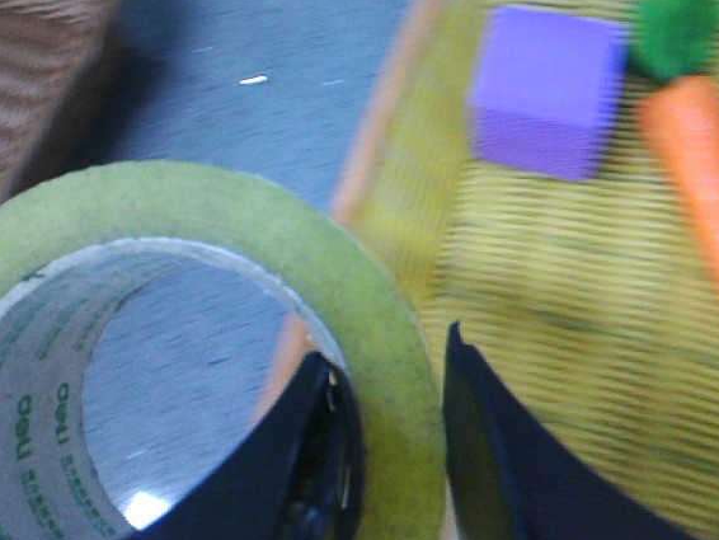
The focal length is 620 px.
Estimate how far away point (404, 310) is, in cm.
10.8
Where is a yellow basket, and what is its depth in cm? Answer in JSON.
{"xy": [578, 285], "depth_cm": 32.9}
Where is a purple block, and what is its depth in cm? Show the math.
Pixel: (546, 81)
Edge pixels: (527, 167), (563, 14)
Size in the image = √((563 − 527)² + (167 − 14)²) = 157 px
True size ≈ 7.9 cm
Depth = focal length × true size ÷ size in the image = 620 × 7.9 ÷ 157 = 31.2 cm
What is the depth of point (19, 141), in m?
0.331
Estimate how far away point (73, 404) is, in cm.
14.7
